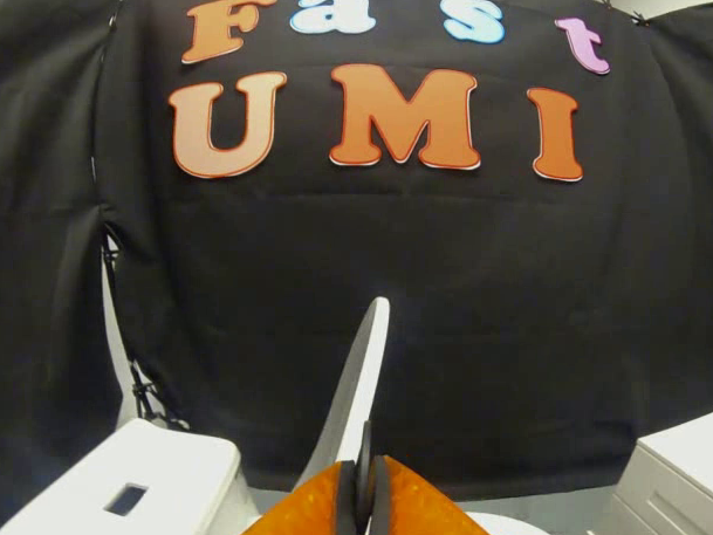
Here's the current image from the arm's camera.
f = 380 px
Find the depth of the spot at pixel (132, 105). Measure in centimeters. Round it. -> That's 95 centimeters.
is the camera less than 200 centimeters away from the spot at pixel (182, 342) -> Yes.
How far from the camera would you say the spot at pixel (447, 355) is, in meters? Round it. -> Its depth is about 0.99 meters.
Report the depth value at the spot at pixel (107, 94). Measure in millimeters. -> About 919 millimeters.
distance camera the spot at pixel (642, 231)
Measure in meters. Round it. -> About 0.92 meters.
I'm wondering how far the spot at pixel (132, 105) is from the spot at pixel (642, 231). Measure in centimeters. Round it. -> 160 centimeters
